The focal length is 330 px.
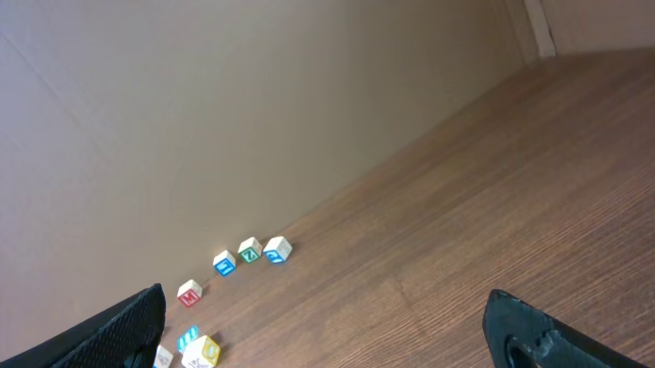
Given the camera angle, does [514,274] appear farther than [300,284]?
No

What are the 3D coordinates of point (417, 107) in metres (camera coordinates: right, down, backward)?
(0.179, -0.145, -0.640)

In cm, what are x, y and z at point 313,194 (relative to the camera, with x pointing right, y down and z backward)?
(-2.1, 2.3, -64.7)

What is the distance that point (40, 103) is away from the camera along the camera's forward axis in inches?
20.44

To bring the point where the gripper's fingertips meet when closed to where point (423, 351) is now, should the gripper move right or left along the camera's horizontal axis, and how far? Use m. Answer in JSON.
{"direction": "right", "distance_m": 0.084}

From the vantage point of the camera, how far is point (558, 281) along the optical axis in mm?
265

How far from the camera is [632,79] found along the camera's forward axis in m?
0.436

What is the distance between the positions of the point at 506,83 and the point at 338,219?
426mm

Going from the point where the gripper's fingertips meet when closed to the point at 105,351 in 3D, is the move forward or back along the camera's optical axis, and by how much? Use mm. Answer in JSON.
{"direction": "back", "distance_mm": 25}

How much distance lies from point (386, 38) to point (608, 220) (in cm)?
44.7

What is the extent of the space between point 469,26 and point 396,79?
0.170 m

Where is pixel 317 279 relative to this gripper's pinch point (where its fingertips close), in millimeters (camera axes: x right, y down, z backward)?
(-9, 97, -356)

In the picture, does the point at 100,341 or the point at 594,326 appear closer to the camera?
the point at 100,341

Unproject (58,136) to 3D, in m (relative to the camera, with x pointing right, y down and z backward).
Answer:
(-0.433, -0.076, -0.536)

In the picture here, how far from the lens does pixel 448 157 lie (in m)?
0.531

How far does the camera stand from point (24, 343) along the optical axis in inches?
24.24

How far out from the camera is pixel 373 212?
520mm

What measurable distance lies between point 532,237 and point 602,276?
0.223 ft

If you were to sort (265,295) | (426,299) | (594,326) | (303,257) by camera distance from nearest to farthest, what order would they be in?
1. (594,326)
2. (426,299)
3. (265,295)
4. (303,257)

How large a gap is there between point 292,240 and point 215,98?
280mm

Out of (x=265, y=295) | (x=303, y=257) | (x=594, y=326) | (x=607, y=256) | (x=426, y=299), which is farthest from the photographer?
(x=303, y=257)

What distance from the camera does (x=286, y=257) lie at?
545 mm

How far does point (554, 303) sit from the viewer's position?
253 mm

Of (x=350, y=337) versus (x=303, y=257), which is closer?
(x=350, y=337)

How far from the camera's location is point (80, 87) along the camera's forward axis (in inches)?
20.63

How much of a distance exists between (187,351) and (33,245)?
0.382 meters

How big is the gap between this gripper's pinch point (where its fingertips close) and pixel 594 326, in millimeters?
236
